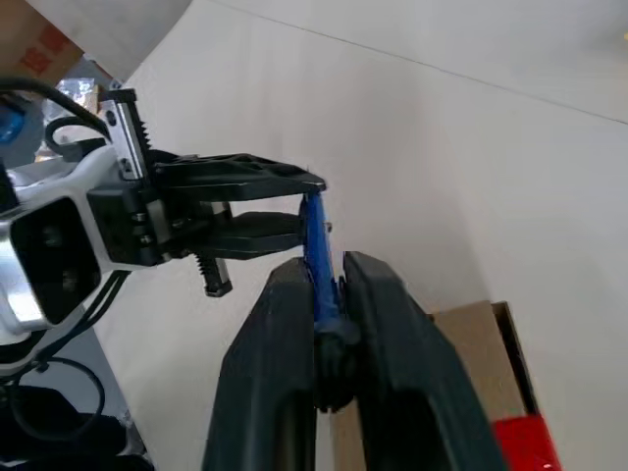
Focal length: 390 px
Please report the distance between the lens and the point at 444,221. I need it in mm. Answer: 262 millimetres
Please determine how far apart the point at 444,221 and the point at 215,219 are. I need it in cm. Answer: 15.8 centimetres
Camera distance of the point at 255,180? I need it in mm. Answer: 152 millimetres
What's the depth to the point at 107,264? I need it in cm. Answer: 17.8 centimetres
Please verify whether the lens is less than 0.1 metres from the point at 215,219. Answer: No
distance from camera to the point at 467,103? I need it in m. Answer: 0.294 metres
